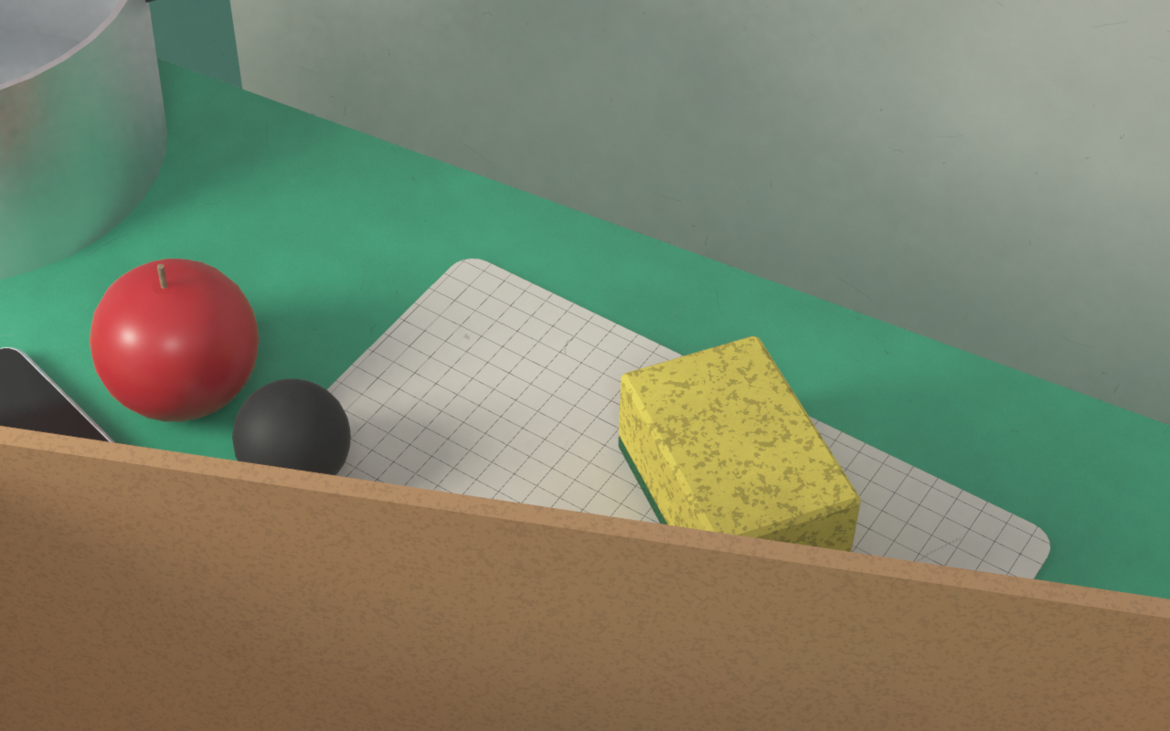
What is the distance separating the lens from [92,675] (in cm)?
61.9

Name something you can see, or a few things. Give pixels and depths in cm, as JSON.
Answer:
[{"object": "sponge", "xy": [733, 450], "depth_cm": 70.9}]

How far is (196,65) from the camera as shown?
2.383 meters

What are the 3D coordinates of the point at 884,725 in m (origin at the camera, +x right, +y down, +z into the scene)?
(0.084, 0.101, 0.563)

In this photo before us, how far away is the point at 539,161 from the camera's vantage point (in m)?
1.273

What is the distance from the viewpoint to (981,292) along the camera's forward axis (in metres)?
1.171

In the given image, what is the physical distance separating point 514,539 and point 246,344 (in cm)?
24.9

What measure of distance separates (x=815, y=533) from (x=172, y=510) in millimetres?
245

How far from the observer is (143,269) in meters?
0.749

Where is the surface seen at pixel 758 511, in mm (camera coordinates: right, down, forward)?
(59, 50, 691)

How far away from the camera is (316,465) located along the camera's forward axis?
72.0 cm

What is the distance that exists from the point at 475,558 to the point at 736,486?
179 mm

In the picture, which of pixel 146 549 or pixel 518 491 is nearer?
pixel 146 549

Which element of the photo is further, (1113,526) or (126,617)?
(1113,526)

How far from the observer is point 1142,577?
0.726 m

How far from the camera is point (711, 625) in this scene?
54.3 centimetres

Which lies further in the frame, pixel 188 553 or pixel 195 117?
pixel 195 117

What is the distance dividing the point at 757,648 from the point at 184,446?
11.66 inches
